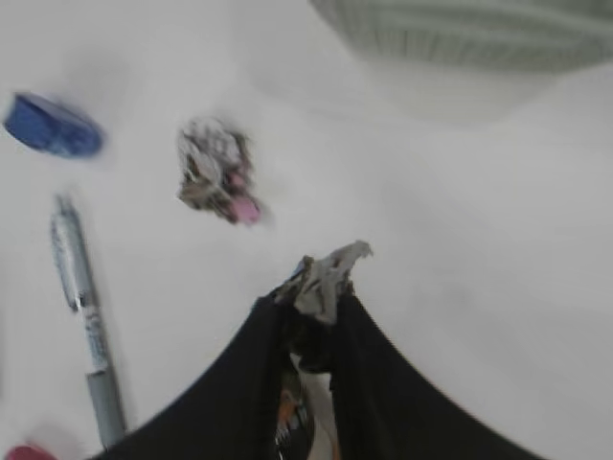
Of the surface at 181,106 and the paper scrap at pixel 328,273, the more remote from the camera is the surface at 181,106.
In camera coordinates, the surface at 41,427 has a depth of 26.7 centimetres.
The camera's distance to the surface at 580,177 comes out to 22.1 centimetres.
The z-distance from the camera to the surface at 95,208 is 25.8 centimetres.
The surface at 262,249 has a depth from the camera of 24.5 centimetres.
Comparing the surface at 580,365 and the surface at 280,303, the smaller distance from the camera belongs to the surface at 280,303.
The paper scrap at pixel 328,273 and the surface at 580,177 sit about 16.4 centimetres from each other.
